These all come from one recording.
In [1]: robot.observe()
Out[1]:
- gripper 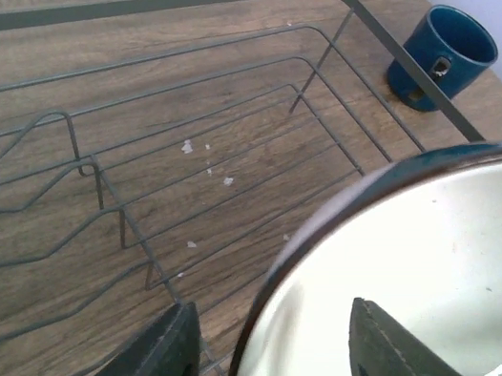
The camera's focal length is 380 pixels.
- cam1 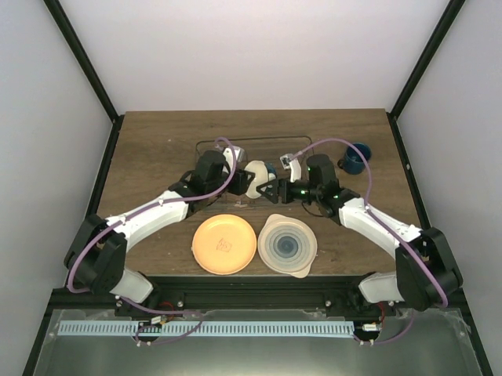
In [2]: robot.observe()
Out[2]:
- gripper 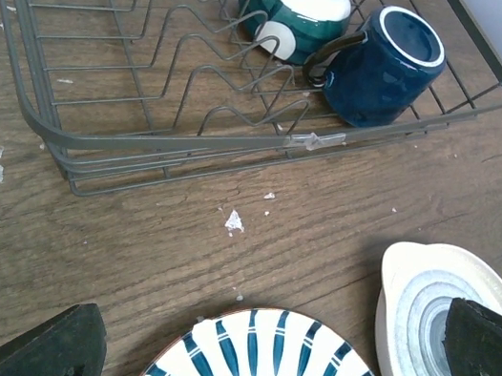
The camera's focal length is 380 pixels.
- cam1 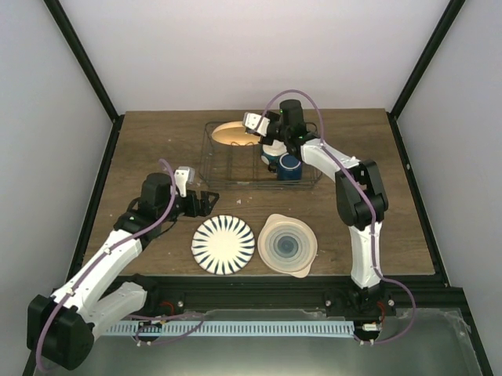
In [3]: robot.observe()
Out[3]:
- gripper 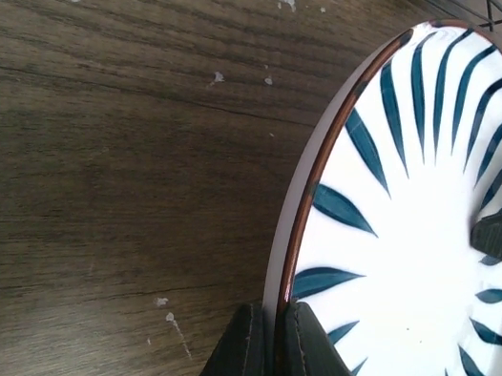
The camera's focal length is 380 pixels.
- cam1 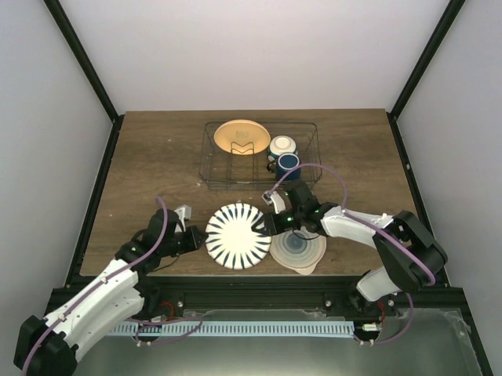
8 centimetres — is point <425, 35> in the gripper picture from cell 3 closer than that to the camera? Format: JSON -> {"value": false}
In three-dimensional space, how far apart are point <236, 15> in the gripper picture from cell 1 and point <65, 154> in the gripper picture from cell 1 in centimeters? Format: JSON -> {"value_cm": 25.2}
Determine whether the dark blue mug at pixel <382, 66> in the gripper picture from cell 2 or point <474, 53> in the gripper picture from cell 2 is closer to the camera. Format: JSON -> {"value": "dark blue mug at pixel <382, 66> in the gripper picture from cell 2"}
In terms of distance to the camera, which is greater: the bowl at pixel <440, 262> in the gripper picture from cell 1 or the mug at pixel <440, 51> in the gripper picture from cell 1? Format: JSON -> {"value": "mug"}
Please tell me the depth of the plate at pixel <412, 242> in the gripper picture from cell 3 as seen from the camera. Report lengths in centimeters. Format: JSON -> {"value_cm": 15.0}
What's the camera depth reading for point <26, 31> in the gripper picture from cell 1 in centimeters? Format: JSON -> {"value_cm": 32.7}
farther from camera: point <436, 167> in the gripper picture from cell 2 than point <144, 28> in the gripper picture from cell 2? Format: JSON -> {"value": true}
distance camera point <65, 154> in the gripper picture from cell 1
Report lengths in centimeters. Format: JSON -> {"value_cm": 28.2}
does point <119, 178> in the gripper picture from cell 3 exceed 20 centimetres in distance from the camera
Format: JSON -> {"value": false}
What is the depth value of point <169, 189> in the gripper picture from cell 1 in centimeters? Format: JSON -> {"value_cm": 29.3}
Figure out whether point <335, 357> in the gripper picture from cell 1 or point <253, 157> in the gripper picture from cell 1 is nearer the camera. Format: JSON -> {"value": "point <335, 357> in the gripper picture from cell 1"}
